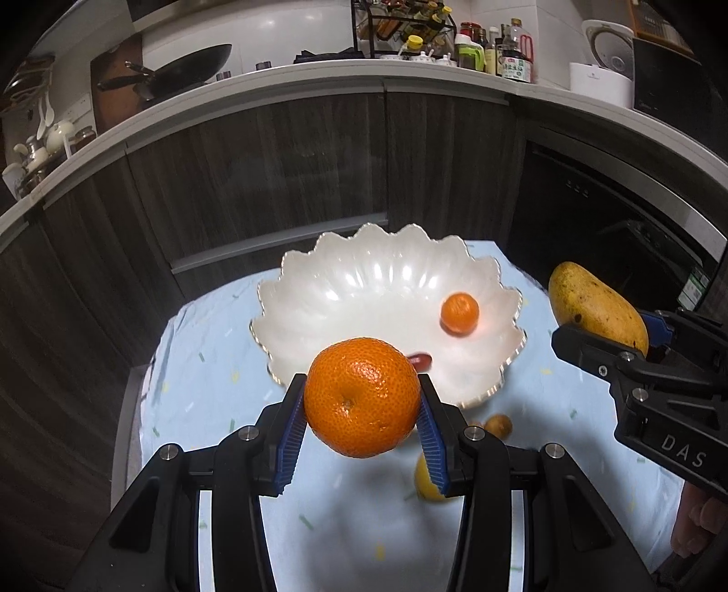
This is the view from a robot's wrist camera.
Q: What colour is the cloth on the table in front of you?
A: The cloth is light blue with small coloured flecks.
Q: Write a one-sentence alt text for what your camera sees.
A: A gripper holds a citrus fruit in front of a scalloped bowl on a cloth-covered table in a kitchen, while a second gripper holds a yellow fruit at the right.
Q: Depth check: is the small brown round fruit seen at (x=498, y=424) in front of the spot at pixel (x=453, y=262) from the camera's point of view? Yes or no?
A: Yes
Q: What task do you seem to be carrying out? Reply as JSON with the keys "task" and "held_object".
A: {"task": "moving fruit into or out of a bowl", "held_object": "orange citrus fruit"}
